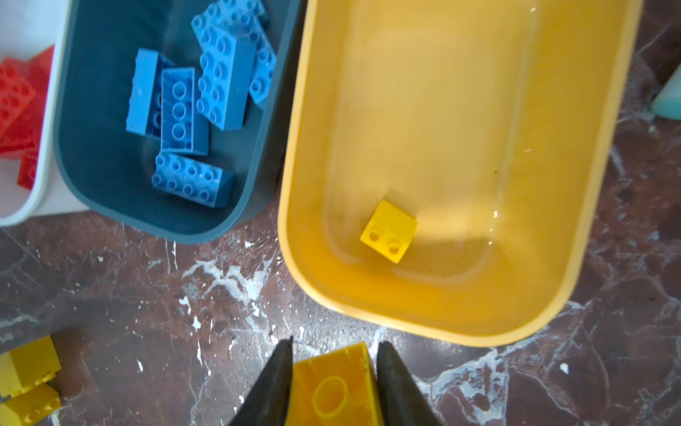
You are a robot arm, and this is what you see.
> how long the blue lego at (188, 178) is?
6.7 cm
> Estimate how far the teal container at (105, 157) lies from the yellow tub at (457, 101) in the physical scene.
29.0 cm
